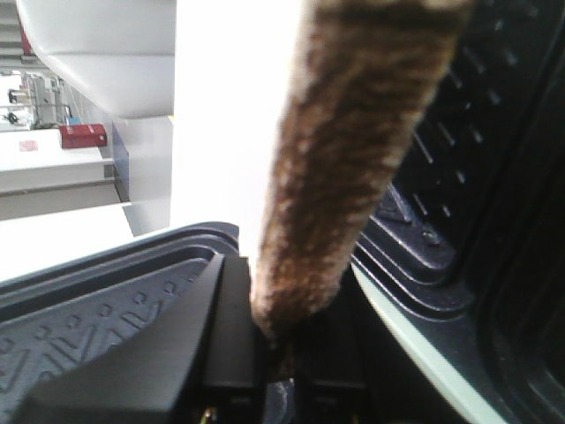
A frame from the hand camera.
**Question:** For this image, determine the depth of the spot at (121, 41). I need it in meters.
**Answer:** Approx. 0.907m.

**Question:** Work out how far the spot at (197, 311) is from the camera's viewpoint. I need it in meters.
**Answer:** Approx. 0.084m.

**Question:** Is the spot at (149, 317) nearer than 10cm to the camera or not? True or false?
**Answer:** False.

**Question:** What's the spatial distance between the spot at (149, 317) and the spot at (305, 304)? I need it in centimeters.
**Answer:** Approx. 12.1cm.

